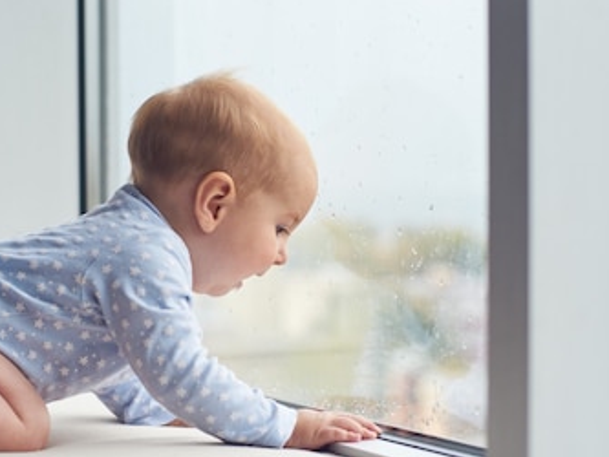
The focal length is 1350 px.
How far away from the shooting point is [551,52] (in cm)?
94

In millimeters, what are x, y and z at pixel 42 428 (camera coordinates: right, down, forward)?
(-235, 181, 1208)

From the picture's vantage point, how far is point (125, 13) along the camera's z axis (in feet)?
6.61

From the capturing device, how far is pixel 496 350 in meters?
0.98

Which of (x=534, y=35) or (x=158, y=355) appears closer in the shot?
(x=534, y=35)

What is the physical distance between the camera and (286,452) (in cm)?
119

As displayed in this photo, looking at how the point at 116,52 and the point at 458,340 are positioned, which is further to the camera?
the point at 116,52

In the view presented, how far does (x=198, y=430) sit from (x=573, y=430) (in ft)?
1.58

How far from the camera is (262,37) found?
1.68 meters

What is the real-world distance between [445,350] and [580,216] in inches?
15.6

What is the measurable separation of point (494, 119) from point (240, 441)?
1.35 ft

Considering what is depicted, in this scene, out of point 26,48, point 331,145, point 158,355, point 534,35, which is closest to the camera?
point 534,35

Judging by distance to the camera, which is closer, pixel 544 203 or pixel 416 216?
pixel 544 203

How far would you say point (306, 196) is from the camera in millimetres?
1344

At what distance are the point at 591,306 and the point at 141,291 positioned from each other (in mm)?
419

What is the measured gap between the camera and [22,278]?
4.09 feet

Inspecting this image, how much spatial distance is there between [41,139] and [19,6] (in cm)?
20

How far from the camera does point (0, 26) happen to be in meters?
1.96

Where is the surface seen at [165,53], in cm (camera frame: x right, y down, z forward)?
(-20, -25, 194)

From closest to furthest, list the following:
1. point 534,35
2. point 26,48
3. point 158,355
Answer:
point 534,35 → point 158,355 → point 26,48

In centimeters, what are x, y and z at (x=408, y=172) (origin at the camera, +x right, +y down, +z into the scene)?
(11, -6, 139)

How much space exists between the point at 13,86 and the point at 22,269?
0.77 m

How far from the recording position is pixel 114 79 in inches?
80.4
